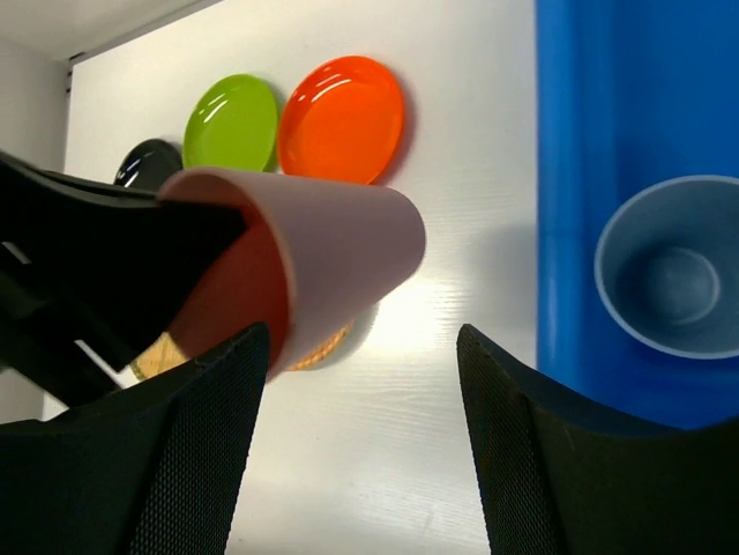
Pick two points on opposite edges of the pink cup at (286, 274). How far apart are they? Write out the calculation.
True size ≈ 7.5 cm
Edges: (277, 373), (296, 179)
Apparent size = √((296 - 277)² + (373 - 179)²) = 195 px
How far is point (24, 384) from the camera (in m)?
0.71
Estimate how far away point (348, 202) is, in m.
0.19
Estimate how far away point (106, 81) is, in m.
0.68
